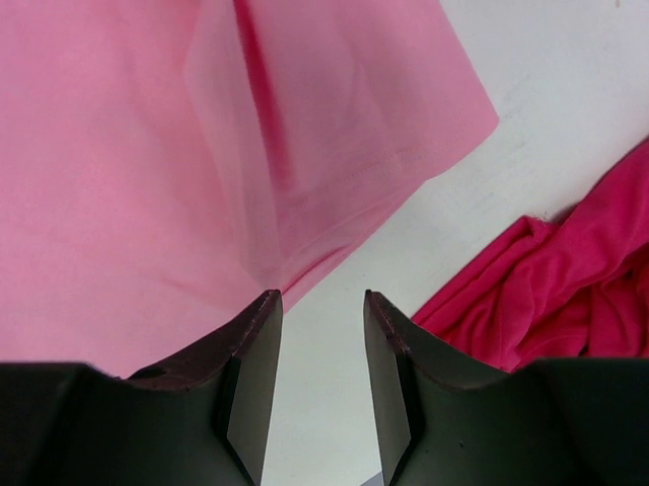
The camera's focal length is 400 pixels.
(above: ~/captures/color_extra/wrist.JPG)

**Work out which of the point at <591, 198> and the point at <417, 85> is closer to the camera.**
point at <417, 85>

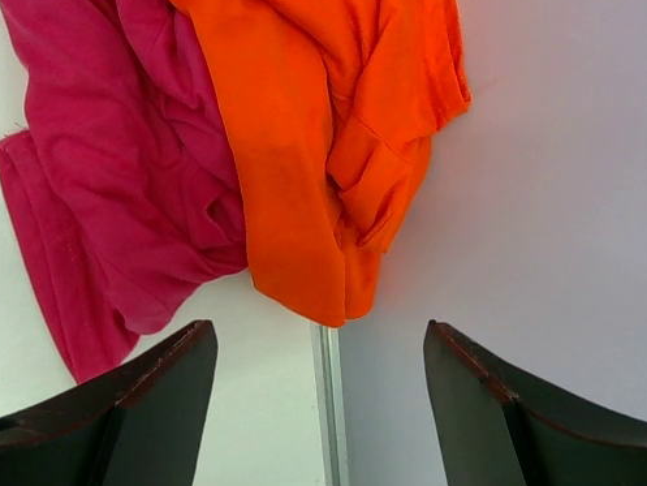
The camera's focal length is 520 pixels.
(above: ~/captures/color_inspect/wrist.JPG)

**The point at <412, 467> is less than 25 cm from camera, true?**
No.

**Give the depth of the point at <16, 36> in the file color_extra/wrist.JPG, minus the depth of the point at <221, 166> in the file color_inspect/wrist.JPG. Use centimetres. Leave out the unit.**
-16.0

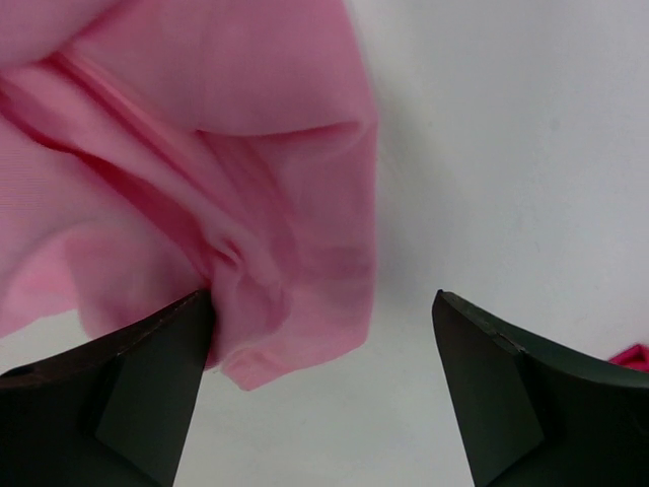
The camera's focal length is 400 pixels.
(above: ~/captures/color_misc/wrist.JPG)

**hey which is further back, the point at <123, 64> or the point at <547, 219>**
point at <547, 219>

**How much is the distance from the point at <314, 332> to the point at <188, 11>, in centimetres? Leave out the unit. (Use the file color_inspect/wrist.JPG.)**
24.9

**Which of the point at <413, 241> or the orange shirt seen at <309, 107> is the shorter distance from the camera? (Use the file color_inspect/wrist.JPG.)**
orange shirt seen at <309, 107>

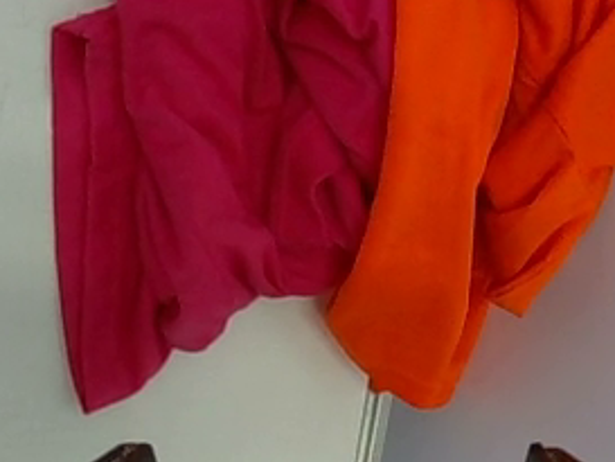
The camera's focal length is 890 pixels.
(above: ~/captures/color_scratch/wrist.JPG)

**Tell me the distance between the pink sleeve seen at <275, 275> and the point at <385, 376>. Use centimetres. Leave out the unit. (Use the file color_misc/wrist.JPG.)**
12.1

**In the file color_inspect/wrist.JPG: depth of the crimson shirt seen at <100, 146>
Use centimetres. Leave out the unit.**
28.7

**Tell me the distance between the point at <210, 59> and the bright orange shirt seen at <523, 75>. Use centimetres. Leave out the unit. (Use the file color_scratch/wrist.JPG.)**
13.5

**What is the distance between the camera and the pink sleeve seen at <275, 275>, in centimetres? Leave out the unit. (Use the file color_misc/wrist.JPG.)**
17.2

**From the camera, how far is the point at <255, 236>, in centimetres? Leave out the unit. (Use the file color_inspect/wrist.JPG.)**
30.0

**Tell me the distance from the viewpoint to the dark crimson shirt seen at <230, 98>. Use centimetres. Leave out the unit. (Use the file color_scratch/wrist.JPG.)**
35.9

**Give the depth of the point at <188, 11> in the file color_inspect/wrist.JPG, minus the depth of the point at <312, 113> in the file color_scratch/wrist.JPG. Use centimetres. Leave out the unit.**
-9.5

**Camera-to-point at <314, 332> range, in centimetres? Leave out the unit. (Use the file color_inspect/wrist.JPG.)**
41.2

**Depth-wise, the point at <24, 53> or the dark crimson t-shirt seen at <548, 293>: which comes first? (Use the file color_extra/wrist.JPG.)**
point at <24, 53>

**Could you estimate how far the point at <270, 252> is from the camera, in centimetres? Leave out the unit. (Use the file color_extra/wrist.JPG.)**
20.9

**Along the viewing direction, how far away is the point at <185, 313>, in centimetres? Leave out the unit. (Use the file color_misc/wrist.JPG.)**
11.9

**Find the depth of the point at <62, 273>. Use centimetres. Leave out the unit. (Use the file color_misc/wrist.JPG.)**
15.2

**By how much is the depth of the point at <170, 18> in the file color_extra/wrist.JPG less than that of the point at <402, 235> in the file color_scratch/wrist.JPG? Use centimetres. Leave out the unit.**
22.1

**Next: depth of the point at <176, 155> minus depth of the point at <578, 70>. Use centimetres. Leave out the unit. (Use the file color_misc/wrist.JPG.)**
-2.3

